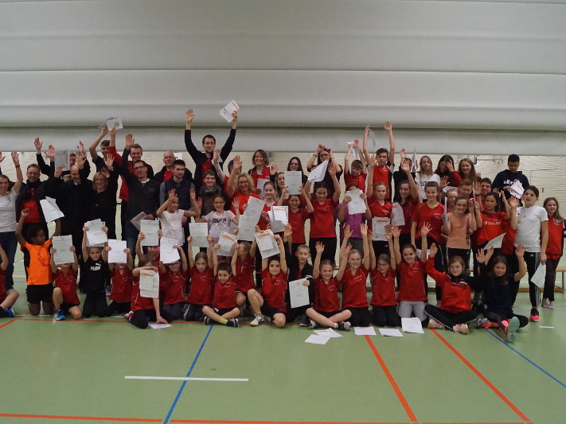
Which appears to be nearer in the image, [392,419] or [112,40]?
[392,419]

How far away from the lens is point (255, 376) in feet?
11.2

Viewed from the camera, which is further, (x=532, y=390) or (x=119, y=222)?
(x=119, y=222)

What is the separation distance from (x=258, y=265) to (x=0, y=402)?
3.31 m

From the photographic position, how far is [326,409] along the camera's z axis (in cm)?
293

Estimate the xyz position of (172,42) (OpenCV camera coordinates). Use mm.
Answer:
(-1764, -2698, 5699)

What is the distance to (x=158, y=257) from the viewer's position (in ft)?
16.9

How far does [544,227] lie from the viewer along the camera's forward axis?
5368 mm

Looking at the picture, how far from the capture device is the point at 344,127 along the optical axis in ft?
19.4

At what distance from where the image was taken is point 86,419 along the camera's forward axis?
2727mm

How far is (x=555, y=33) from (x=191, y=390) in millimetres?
7176

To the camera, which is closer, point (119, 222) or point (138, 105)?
point (138, 105)

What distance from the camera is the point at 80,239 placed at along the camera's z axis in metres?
5.64

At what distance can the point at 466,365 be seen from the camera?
3743 mm

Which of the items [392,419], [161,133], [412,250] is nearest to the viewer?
[392,419]

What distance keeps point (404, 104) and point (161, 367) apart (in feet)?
16.4

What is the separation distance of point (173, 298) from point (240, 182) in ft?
6.42

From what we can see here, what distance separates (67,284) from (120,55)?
3614 millimetres

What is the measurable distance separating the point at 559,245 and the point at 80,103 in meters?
7.85

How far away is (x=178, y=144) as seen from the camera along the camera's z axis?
5916 mm

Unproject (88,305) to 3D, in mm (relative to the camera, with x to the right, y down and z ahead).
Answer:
(-2753, 1330, 5034)

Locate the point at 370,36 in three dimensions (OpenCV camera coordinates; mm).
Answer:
(1376, -2774, 5751)

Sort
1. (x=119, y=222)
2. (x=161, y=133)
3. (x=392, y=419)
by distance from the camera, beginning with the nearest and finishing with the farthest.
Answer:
(x=392, y=419) < (x=161, y=133) < (x=119, y=222)
